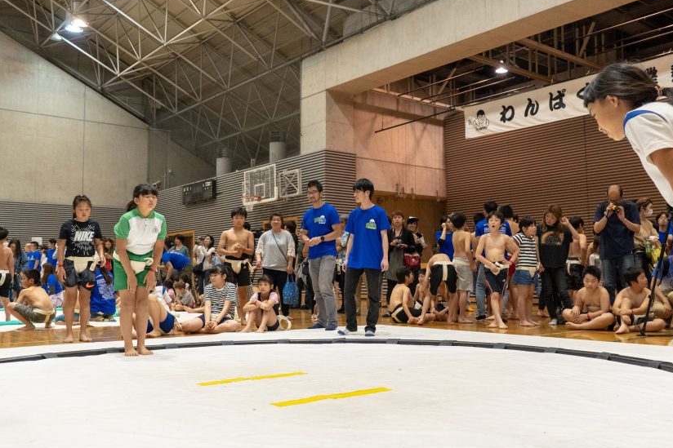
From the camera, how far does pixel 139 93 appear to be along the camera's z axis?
67.5 feet

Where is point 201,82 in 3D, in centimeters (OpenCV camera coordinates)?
(-399, -418, 1768)

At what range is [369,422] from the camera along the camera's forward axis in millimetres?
2433

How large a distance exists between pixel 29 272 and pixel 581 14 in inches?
374

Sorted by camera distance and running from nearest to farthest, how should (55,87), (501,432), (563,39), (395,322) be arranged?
(501,432) < (395,322) < (563,39) < (55,87)

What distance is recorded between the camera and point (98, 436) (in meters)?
2.27

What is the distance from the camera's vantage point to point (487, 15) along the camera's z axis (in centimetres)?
1049

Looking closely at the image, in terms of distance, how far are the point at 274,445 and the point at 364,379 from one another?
4.90 ft

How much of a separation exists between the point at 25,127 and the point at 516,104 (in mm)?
14812

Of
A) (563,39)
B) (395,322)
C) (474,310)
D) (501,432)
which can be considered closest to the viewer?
(501,432)

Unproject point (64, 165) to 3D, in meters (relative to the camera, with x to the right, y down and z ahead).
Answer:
(-8.64, -1.87, 19.19)

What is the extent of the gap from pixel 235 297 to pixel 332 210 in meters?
1.93

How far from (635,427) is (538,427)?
0.38 metres

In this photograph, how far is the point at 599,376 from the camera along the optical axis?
3.46m

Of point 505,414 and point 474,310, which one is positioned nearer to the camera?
point 505,414

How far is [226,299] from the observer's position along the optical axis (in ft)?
25.5

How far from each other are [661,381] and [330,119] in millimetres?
11696

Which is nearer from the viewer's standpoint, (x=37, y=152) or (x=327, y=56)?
(x=327, y=56)

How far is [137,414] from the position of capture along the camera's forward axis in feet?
8.72

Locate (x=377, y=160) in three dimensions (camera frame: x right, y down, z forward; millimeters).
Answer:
(1076, -1652, 15256)

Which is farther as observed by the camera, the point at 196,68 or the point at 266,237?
the point at 196,68

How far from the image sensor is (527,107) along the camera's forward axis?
11.7 meters

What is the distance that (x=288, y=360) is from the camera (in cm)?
446
